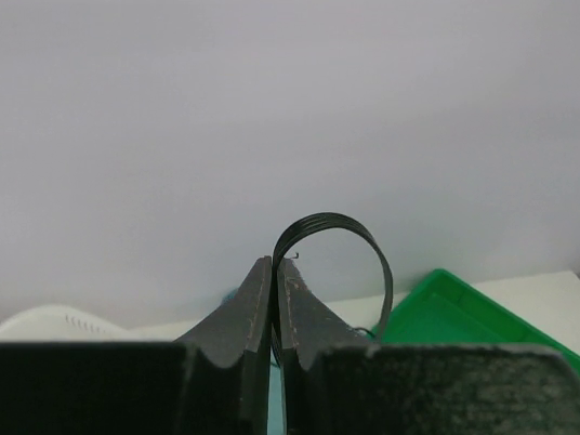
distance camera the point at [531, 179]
The camera is 72 centimeters from the point at [531, 179].
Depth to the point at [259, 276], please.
Close to 12 centimeters.
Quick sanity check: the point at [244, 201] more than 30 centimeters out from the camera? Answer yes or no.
yes
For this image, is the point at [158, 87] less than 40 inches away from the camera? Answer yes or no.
yes
